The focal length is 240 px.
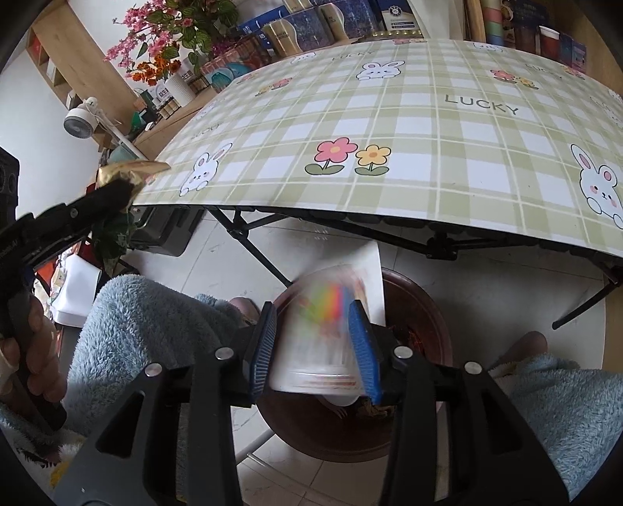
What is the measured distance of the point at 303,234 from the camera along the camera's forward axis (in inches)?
32.81

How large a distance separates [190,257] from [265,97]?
2.830 ft

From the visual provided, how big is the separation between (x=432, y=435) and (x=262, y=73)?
0.742m

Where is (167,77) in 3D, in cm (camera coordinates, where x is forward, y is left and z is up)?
(80.0, 72.5, 86.2)

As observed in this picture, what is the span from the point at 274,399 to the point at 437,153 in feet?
1.144

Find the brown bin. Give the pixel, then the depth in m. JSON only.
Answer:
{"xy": [425, 311], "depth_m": 0.266}

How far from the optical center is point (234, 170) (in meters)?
0.266

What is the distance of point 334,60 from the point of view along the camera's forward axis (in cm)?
38.6

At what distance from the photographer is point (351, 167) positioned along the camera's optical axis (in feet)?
0.640

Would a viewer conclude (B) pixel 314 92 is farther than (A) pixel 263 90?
No

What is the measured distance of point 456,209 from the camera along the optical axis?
0.139 m

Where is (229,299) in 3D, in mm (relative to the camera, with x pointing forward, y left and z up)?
(808, 294, -180)

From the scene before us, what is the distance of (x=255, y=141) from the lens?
28.5 cm

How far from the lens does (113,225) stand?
0.117m

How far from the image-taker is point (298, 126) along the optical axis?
10.41 inches

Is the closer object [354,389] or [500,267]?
[354,389]

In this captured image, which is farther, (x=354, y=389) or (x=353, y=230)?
(x=353, y=230)

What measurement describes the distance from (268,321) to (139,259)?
5.139 ft
